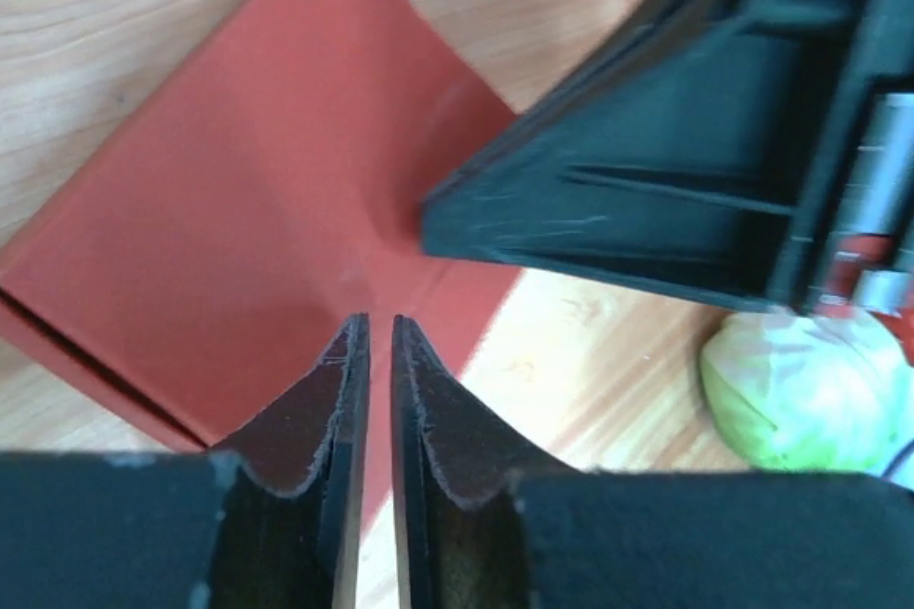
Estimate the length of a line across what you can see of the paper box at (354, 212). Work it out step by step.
Real size ≈ 12.3 cm
Endpoints: (143, 430), (484, 79)
Size in the image = √((484 − 143)² + (430 − 79)²) = 489 px
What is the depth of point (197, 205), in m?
0.148
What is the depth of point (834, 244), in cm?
13.6
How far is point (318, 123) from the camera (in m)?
0.163
